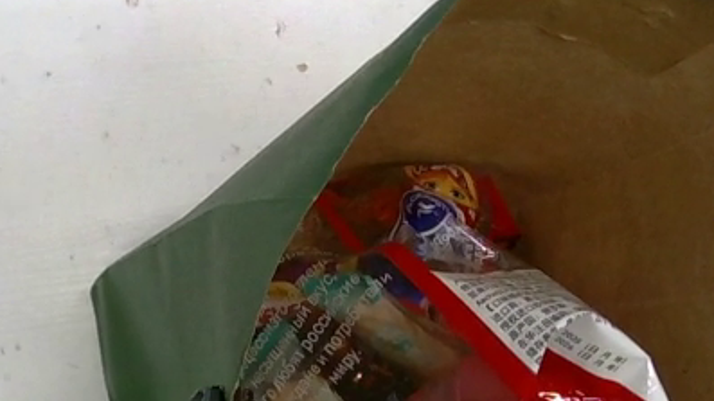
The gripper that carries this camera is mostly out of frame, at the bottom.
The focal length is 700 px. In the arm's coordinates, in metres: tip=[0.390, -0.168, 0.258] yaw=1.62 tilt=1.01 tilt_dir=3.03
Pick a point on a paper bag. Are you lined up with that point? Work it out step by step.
Paper bag: pixel (641, 99)
Spot straight below the gripper: (131, 387)
Gap right in the image ≈ 0.150 m
Gap up in the image ≈ 0.098 m
Image right, in the arm's axes = (cos(yaw), sin(yaw)) = (cos(1.62), sin(1.62)) = (-0.049, 0.999)
Image up, in the arm's axes = (-sin(yaw), cos(yaw)) = (-0.999, -0.049)
Move = gap right · image right + gap up · image up = 0.150 · (-0.049, 0.999) + 0.098 · (-0.999, -0.049) = (-0.105, 0.145) m
Target = tip + move = (0.390, -0.168) + (-0.105, 0.145) = (0.285, -0.023) m
Distance to move = √((-0.105)² + 0.145²) = 0.179 m
Lined up (within 0.02 m)? 0.179 ≥ 0.02, so no
